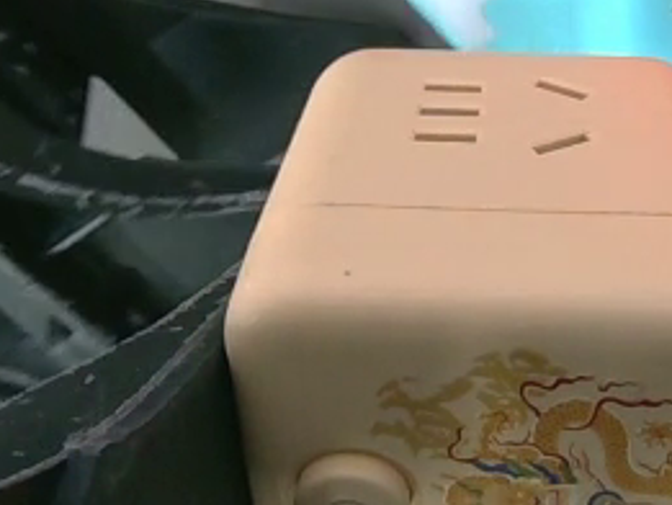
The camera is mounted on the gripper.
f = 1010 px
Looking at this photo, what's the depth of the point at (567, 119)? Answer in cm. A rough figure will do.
Around 12 centimetres
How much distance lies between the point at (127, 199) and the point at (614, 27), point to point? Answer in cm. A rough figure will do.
Around 12 centimetres
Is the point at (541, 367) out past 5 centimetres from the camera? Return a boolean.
True
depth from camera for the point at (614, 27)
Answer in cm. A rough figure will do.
Around 23 centimetres
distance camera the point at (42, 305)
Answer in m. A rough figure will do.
Around 0.20 metres
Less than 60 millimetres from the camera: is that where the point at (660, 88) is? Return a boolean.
False
